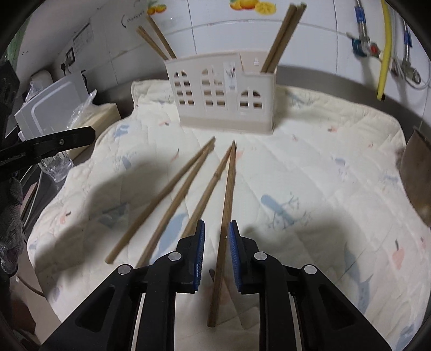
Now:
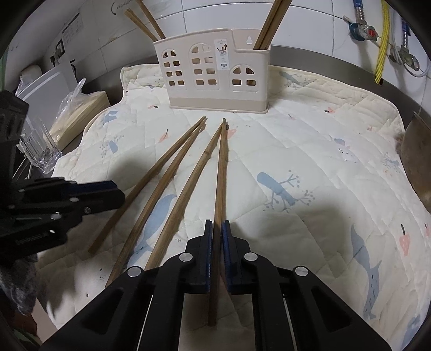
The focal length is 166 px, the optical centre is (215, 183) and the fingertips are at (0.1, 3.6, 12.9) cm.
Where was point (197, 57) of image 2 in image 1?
[207, 79]
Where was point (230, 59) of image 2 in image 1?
[238, 82]
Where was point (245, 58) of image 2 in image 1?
[252, 82]
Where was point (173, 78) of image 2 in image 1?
[183, 97]
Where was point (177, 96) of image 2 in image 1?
[187, 115]
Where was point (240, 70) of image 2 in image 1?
[248, 92]
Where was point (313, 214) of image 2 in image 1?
[310, 233]
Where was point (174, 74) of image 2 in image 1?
[185, 94]
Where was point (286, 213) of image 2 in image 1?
[285, 232]
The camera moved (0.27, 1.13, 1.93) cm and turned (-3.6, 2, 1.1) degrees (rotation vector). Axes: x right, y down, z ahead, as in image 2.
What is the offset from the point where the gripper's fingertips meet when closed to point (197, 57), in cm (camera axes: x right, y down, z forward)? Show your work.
In image 1: (207, 79)
Lens distortion: too large to triangulate
Depth by eye ≈ 20.2 cm
Right of the camera ≈ -2.7 cm
Down from the camera ≈ -19.5 cm
Offset = (right, down, depth) − fingertips = (-2.7, -19.5, 20.2) − (0.1, 3.6, 12.9) = (-2.8, -23.1, 7.3) cm
Between the fingers? no
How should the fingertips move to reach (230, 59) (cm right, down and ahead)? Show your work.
In image 1: (238, 82)
Lens distortion: too large to triangulate
Depth by eye ≈ 19.1 cm
Right of the camera ≈ 2.3 cm
Down from the camera ≈ -18.0 cm
Offset = (right, down, depth) − fingertips = (2.3, -18.0, 19.1) − (0.1, 3.6, 12.9) = (2.2, -21.6, 6.2) cm
Between the fingers? no
